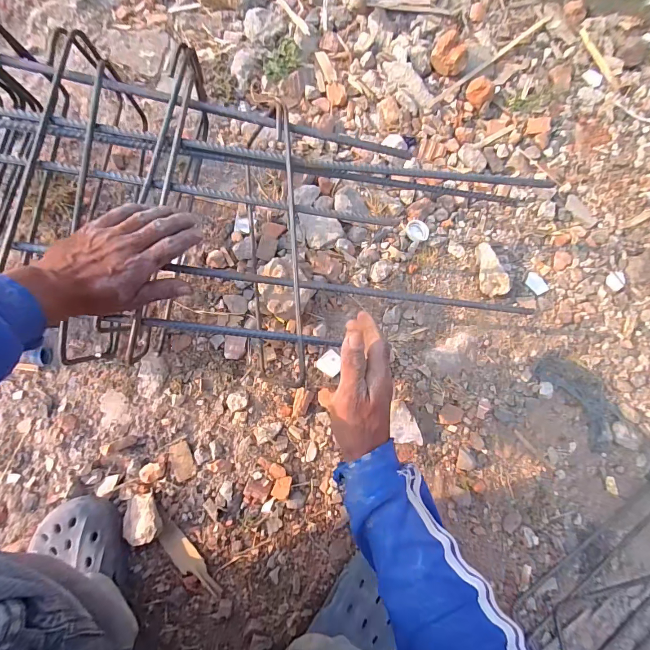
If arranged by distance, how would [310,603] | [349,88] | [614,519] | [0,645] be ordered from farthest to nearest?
[349,88], [614,519], [310,603], [0,645]

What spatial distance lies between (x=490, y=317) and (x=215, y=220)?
1.619 ft

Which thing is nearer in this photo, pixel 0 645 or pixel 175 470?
pixel 0 645

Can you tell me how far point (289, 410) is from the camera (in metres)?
0.534

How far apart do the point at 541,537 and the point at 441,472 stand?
6.89 inches

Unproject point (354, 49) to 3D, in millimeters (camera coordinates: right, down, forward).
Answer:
(56, -518, 646)

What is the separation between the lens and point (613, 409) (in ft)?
1.859

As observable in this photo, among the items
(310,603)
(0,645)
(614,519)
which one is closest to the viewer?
(0,645)

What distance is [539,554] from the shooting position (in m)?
0.518

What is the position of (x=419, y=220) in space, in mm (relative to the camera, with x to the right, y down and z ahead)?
(167, -184, 606)

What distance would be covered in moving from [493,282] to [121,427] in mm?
613

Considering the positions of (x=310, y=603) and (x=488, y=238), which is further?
(x=488, y=238)

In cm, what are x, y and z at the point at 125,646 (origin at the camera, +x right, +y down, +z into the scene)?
(-20.9, 33.8, 38.0)

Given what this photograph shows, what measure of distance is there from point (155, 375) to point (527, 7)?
96.8 centimetres

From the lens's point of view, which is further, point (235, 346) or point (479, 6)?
point (479, 6)

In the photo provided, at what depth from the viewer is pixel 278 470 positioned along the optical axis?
0.510 metres

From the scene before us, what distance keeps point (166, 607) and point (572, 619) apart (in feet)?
1.856

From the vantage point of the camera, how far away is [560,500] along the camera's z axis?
21.26 inches

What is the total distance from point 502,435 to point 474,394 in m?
0.079

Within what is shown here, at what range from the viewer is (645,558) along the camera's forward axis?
1.734ft

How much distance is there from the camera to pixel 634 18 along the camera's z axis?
0.673 meters

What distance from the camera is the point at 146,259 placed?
0.358 meters

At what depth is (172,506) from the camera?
0.490 m
